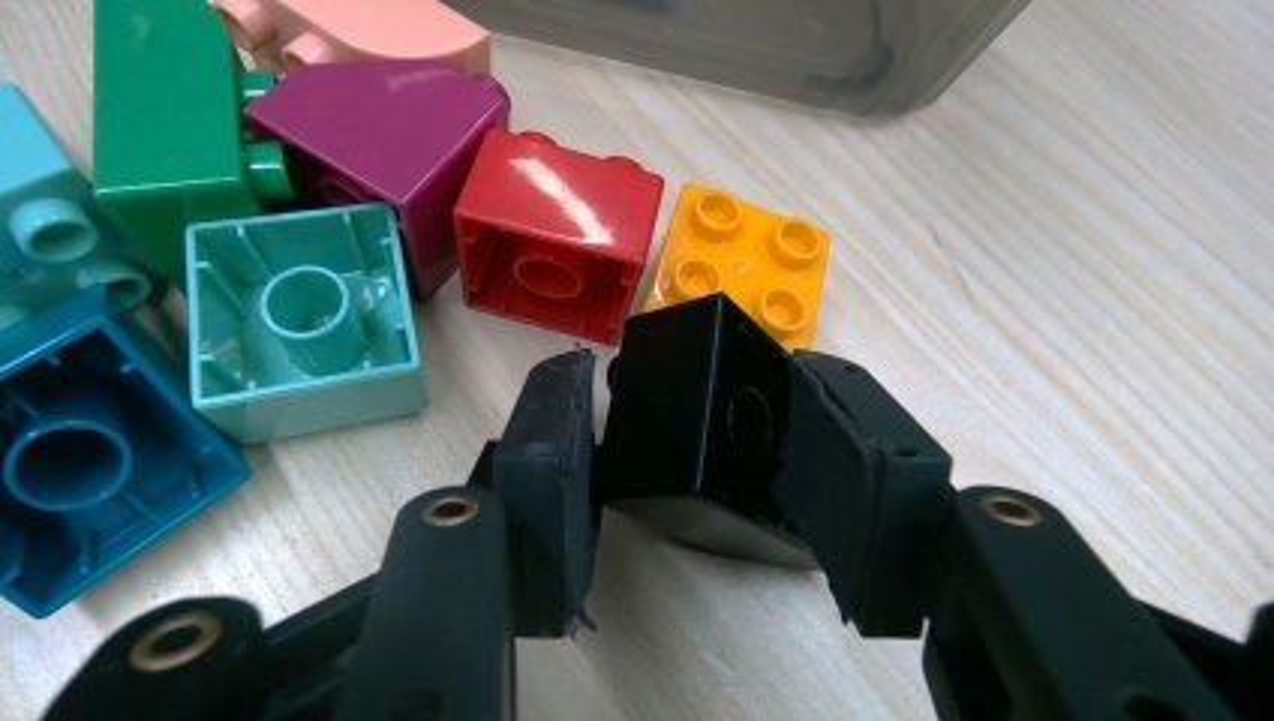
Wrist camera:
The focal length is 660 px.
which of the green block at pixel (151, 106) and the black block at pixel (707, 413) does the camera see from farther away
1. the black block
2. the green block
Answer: 2.
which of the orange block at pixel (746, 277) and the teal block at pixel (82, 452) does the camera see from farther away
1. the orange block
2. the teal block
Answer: 1.
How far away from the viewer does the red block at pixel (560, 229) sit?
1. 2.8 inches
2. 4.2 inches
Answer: 2.
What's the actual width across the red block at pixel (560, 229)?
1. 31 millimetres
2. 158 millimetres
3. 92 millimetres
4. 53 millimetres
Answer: 1.
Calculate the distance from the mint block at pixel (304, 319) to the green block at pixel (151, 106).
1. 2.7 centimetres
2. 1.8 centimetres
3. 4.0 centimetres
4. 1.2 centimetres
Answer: 3.
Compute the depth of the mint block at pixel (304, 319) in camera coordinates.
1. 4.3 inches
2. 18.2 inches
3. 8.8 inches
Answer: 1.
